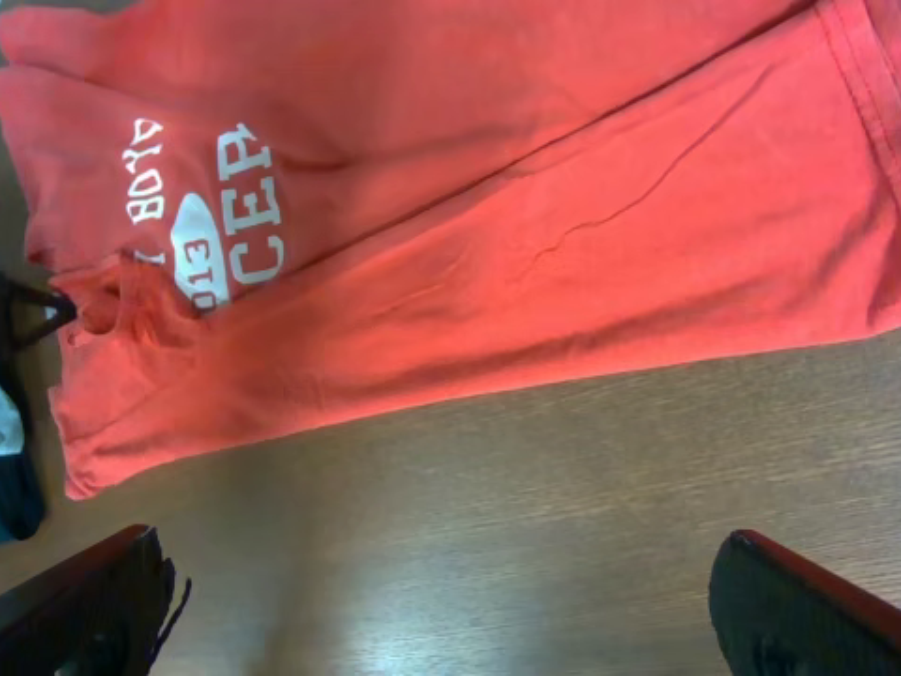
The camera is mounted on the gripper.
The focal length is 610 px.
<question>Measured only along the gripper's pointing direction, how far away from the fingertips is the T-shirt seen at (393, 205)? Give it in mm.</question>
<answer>300</answer>
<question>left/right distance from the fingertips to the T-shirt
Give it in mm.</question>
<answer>30 left</answer>
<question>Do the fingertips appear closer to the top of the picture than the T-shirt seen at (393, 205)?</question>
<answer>no</answer>
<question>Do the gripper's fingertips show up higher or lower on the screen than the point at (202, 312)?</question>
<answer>lower</answer>
